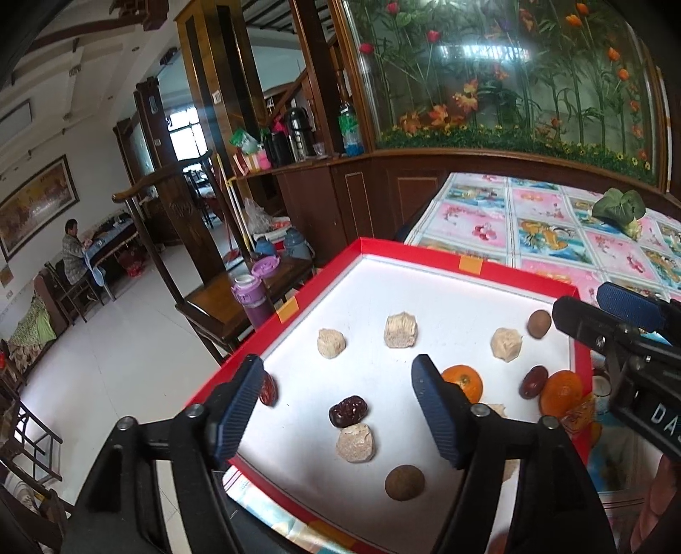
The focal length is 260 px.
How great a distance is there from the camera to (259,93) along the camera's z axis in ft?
5.386

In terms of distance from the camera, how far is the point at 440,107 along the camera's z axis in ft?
3.359

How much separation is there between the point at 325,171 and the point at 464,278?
1287mm

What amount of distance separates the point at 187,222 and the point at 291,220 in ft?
3.076

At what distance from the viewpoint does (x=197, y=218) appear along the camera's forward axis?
908mm

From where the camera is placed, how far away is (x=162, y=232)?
3.301 meters

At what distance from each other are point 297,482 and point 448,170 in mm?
1389

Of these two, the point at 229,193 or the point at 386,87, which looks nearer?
the point at 386,87

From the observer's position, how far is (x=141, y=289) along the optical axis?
7.906ft

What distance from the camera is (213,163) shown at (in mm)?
1851

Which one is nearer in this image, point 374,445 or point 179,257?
point 374,445

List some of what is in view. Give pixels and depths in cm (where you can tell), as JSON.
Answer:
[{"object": "dark date", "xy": [348, 410], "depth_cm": 15.6}, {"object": "beige chunk", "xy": [356, 443], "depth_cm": 13.8}, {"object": "red-rimmed white tray", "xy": [301, 296], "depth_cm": 24.9}, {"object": "green leafy vegetable", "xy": [617, 209]}]

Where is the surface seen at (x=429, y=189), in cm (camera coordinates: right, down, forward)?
(49.0, -53.2, 128.2)

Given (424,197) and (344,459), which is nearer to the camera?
(344,459)

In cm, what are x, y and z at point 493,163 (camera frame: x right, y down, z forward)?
(75.5, -60.5, 100.7)

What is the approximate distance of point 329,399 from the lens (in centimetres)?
18.2

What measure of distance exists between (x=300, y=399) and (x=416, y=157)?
1.360 m

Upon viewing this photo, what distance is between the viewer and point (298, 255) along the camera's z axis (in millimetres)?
1639
